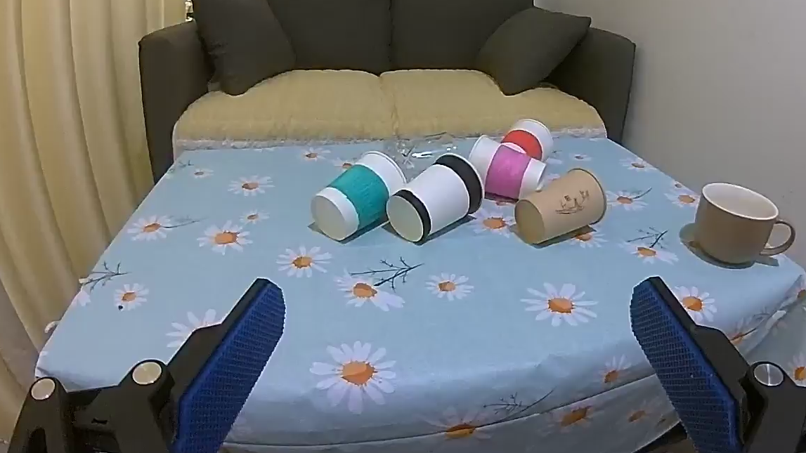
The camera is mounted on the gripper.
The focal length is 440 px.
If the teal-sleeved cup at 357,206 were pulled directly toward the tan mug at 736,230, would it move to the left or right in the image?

Right.

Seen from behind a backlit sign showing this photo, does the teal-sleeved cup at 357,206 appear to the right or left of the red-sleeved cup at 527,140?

Right.

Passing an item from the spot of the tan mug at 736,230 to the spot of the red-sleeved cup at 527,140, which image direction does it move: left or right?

Left.

